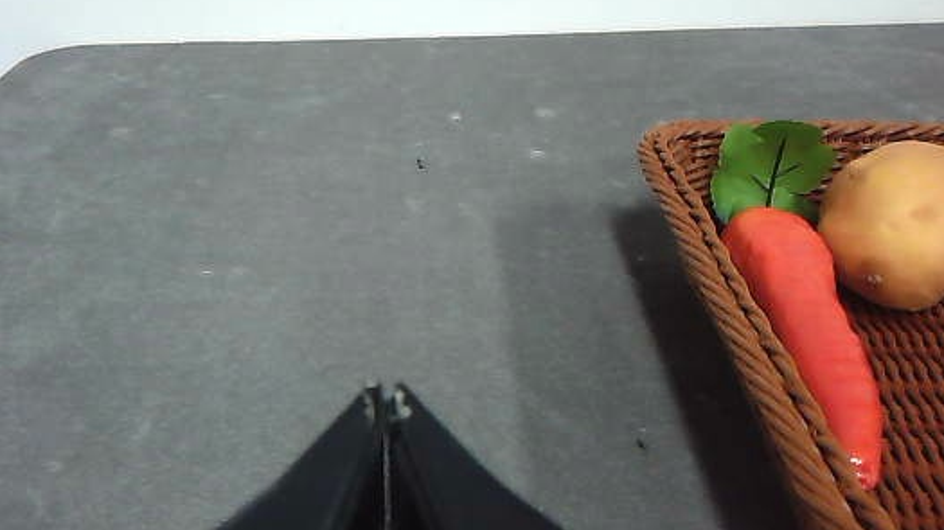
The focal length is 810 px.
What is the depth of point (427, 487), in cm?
9.4
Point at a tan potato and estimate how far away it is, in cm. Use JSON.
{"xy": [885, 205], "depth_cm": 31.7}
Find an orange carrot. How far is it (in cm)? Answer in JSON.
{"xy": [781, 256], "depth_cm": 31.4}
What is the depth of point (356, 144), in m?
0.532
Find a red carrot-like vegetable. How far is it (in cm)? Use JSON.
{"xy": [774, 164], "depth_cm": 35.2}
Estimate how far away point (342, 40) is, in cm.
73.8
